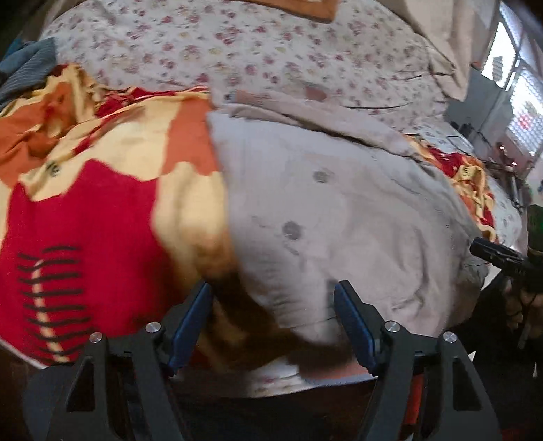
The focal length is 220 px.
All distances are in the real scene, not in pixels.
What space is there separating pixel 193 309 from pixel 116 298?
0.151 ft

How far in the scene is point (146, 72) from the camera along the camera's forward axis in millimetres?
332

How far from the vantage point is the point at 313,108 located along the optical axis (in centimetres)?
30.0

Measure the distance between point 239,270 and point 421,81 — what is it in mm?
926

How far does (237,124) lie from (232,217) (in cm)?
15.2

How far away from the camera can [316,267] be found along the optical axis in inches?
5.09

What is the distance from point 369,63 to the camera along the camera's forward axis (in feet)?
1.610

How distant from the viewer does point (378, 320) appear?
7.4cm

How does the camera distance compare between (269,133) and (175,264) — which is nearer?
(175,264)

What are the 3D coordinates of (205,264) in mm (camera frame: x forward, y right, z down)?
(121, -39, 26)

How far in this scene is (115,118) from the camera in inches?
8.96

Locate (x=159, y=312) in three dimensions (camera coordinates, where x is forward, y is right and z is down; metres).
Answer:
(0.094, -0.059, 0.047)

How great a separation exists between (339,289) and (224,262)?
69 mm

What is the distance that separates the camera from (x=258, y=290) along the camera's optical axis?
113mm

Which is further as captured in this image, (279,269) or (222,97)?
(222,97)

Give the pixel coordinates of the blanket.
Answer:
(82, 210)

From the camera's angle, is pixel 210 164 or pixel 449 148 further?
pixel 449 148

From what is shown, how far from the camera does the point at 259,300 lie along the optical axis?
0.110 meters
